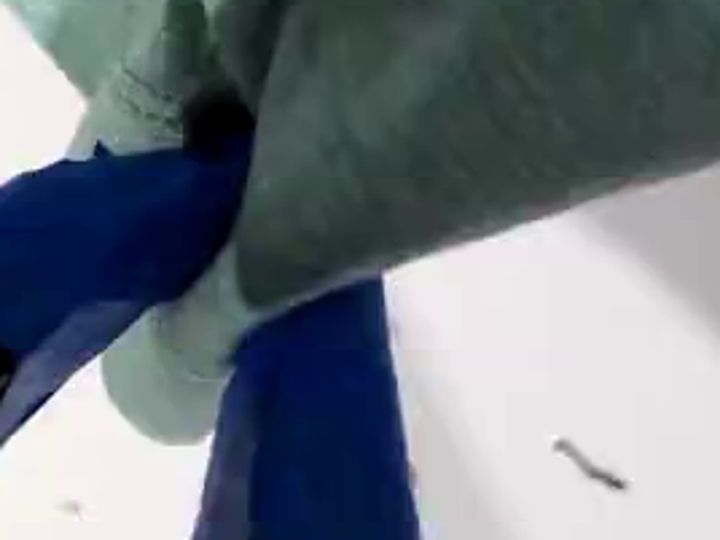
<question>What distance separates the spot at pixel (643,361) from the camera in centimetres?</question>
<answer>It's about 17.0 cm away.</answer>
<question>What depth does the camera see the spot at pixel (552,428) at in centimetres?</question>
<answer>It's roughly 18.3 cm from the lens.</answer>
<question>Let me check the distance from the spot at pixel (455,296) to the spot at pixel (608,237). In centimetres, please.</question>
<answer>Around 2.5 cm.</answer>
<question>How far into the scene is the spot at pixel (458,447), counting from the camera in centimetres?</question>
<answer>Close to 19.4 cm.</answer>
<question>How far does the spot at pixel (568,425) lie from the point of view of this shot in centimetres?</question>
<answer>I'd say 18.1 cm.</answer>
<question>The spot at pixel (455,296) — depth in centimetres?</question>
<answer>Close to 18.2 cm.</answer>
